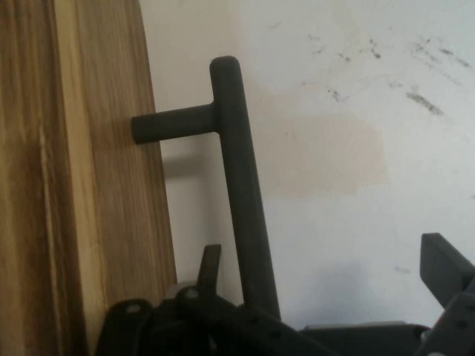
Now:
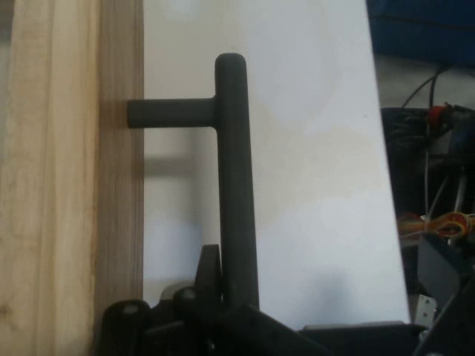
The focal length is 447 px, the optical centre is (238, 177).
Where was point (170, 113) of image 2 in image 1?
moved
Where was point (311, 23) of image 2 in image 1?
out of view
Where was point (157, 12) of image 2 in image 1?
out of view
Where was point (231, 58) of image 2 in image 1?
moved
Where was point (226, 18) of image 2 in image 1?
out of view
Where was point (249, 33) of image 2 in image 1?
out of view
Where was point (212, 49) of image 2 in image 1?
out of view
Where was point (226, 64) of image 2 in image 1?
moved
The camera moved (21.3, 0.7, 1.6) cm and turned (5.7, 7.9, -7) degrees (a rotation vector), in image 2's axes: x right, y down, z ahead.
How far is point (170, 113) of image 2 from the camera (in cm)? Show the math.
In image 1: it moved, so can't triangulate
Depth by eye ≈ 17.8 cm
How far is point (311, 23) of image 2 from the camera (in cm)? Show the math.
In image 1: out of view, so can't triangulate
Depth by eye ≈ 30.1 cm
